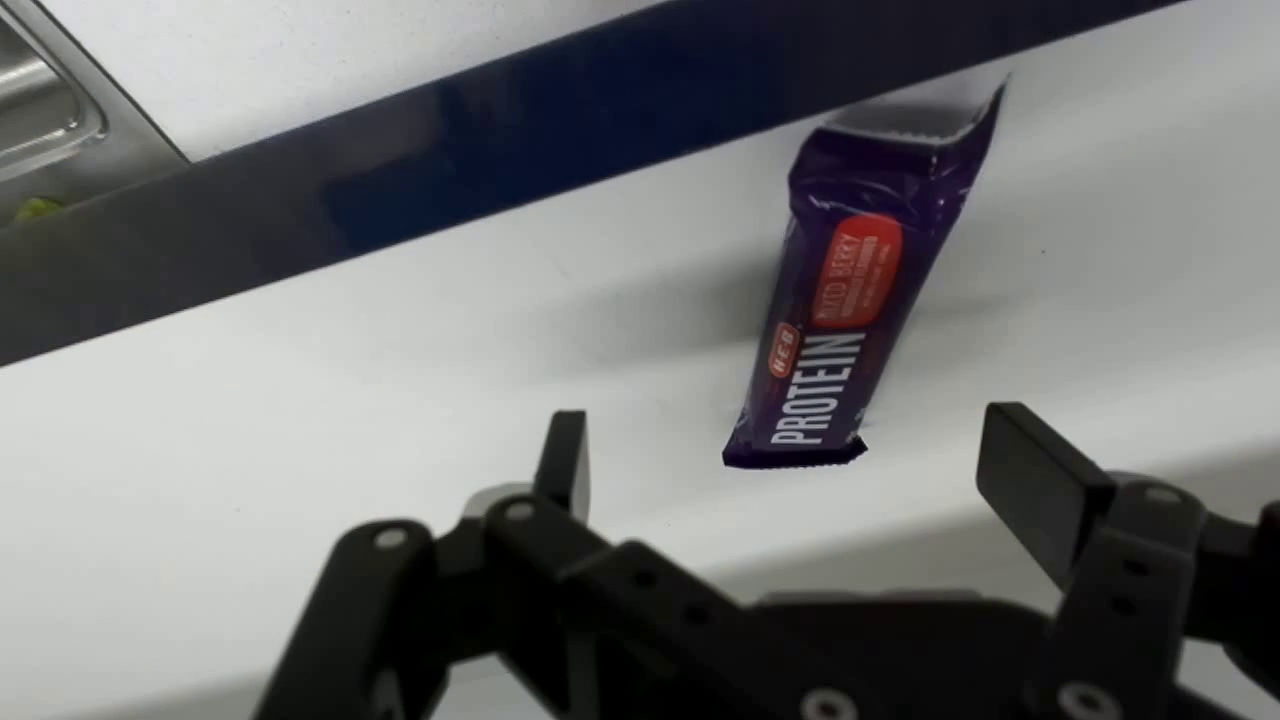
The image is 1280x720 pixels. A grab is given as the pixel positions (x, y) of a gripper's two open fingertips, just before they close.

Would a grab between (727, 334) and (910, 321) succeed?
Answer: Yes

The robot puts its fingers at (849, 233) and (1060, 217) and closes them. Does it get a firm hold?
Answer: No

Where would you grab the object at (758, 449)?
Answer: [[723, 328], [916, 318]]

